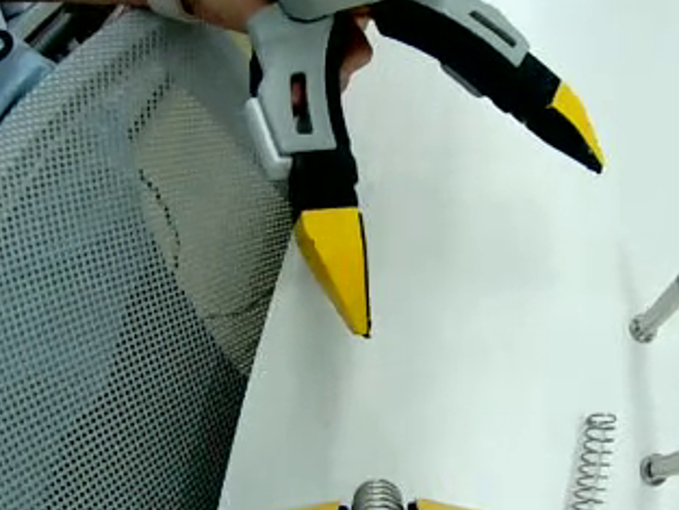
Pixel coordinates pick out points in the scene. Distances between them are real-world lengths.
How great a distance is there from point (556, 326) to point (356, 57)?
0.179 m

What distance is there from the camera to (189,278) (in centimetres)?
27.4

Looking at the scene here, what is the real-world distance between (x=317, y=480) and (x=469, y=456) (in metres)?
0.076

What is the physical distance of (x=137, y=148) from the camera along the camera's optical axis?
249 millimetres

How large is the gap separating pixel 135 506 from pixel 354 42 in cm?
27.0

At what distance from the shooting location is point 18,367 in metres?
0.178

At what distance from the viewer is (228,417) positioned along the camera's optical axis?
0.899ft

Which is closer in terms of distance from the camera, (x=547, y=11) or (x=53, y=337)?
(x=53, y=337)

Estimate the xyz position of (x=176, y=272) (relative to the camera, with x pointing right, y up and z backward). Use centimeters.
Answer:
(-10.0, -0.9, -26.8)

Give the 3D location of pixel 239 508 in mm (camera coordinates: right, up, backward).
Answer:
(-53, -127, -203)

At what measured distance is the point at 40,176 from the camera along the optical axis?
19.6cm

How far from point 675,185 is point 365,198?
0.232 m

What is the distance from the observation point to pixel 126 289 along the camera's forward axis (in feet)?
0.785

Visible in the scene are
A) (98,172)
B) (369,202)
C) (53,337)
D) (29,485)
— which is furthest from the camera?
(369,202)

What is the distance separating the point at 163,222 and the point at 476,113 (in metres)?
0.238

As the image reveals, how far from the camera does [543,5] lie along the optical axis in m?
0.427

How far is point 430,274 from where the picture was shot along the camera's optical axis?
26.0 centimetres

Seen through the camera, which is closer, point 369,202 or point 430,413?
point 430,413

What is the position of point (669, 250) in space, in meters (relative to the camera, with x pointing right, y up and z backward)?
(0.214, 0.007, -0.244)

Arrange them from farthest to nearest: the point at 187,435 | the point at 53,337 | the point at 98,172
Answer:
the point at 187,435
the point at 98,172
the point at 53,337

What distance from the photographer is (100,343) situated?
22.0cm

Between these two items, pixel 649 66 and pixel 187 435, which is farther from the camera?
pixel 649 66

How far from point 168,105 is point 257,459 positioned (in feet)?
0.696
